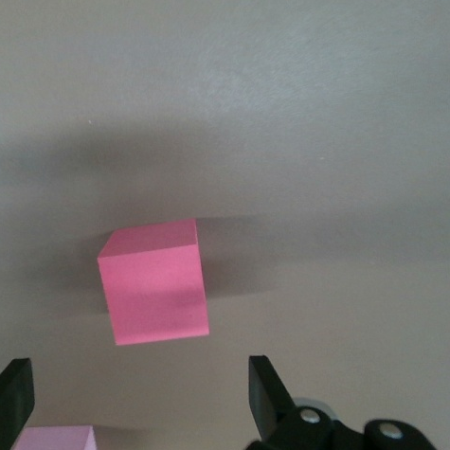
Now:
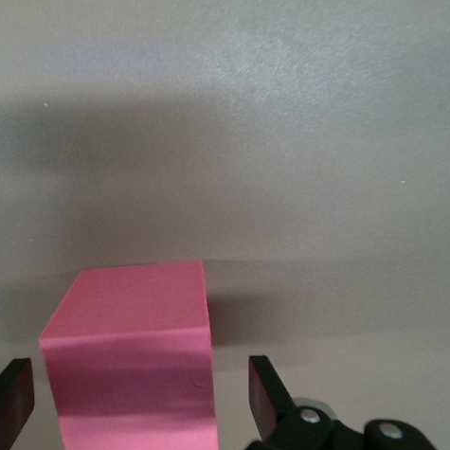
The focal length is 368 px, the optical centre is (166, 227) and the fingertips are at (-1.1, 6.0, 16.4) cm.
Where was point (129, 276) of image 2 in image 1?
[147, 231]
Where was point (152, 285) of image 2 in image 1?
[163, 233]
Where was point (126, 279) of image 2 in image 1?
[145, 232]
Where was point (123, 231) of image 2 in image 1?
[142, 204]
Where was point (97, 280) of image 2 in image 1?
[126, 233]
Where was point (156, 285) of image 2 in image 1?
[166, 233]
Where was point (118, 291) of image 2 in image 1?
[141, 237]
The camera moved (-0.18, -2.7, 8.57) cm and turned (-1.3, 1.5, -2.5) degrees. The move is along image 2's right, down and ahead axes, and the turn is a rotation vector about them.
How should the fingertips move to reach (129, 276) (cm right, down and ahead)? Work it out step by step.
Match in image 1: (147, 231)
Lens distortion: small
Without the rotation = (147, 231) rotated by (1.3, -1.5, 2.5) degrees = (137, 222)
Shift in y = 222 − 276 = -54 px
Pixels from centre = 222 − 227 = -5 px
Depth = (focal length × move down − pixels from centre × move ahead) / shift = (368 × (-2.7) − (-5) × 8.57) / (-54) = (-993.6 − (-42.85)) / (-54) = -950.75 / (-54) = 17.6 cm
Right of the camera = (x − centre x) × depth / focal length = (129 − 166) × 17.6 / 368 = -1.8 cm
Down from the camera = (y − centre y) × depth / focal length = (276 − 227) × 17.6 / 368 = 2.3 cm
From the fingertips = (right, down, depth) − fingertips = (-1.8, 2.3, 17.6) − (-1.1, 6.0, 16.4) = (-0.7, -3.7, 1.2) cm
Would closing now pinch that exact spot? no
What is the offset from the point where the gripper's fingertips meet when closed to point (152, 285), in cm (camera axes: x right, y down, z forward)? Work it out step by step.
Match in image 1: (163, 233)
Lens distortion: small
Without the rotation = (163, 233) rotated by (1.3, -1.5, 2.5) degrees = (153, 224)
Shift in y = 224 − 285 = -61 px
Pixels from centre = 224 − 227 = -3 px
Depth = (focal length × move down − pixels from centre × move ahead) / shift = (368 × (-2.7) − (-3) × 8.57) / (-61) = (-993.6 − (-25.71)) / (-61) = -967.89 / (-61) = 15.9 cm
Right of the camera = (x − centre x) × depth / focal length = (152 − 166) × 15.9 / 368 = -0.6 cm
Down from the camera = (y − centre y) × depth / focal length = (285 − 227) × 15.9 / 368 = 2.5 cm
From the fingertips = (right, down, depth) − fingertips = (-0.6, 2.5, 15.9) − (-1.1, 6.0, 16.4) = (0.5, -3.5, -0.5) cm
Would closing now pinch that exact spot? no
